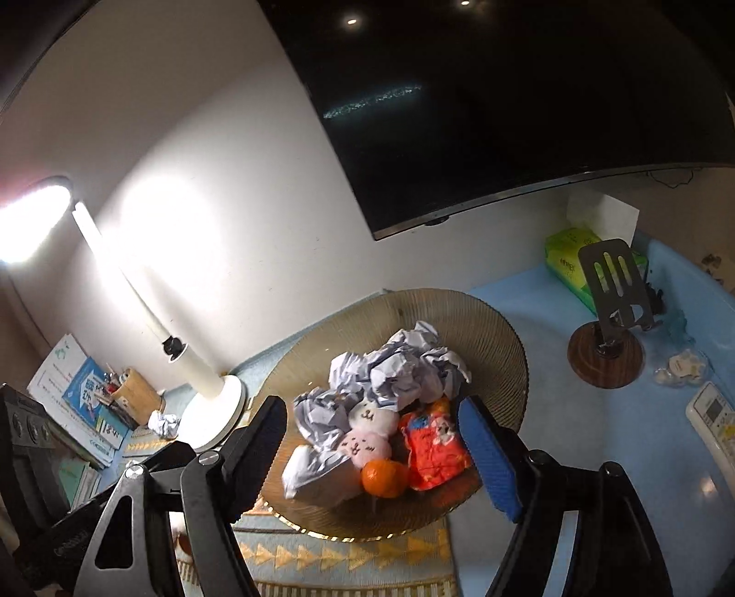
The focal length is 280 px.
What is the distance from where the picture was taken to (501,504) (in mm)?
66

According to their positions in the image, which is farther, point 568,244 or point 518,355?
point 568,244

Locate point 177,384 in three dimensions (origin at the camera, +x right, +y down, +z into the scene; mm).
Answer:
(-433, 131, 517)

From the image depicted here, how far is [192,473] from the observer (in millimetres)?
61

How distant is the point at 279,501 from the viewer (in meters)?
0.19

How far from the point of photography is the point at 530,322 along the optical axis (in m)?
0.31

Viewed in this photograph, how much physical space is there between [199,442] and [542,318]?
511 millimetres

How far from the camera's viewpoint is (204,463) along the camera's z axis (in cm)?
6.7

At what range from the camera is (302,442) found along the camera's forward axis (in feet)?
0.92

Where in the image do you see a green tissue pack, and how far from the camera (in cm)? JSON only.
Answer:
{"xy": [570, 262], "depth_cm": 28.9}

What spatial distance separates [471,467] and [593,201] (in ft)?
1.09

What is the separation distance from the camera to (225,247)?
356 mm

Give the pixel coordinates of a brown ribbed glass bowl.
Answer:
(460, 303)

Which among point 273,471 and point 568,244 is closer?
point 273,471

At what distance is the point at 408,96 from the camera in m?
0.17

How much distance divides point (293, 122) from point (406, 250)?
226 mm

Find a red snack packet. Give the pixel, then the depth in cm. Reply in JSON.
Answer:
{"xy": [434, 455], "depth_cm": 20.6}

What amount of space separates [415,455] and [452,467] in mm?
36

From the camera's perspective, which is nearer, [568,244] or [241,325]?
[568,244]

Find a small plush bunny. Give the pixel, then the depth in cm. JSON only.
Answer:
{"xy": [368, 441], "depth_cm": 24.2}

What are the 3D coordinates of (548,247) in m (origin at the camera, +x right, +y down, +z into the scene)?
(0.254, -0.112, 0.336)
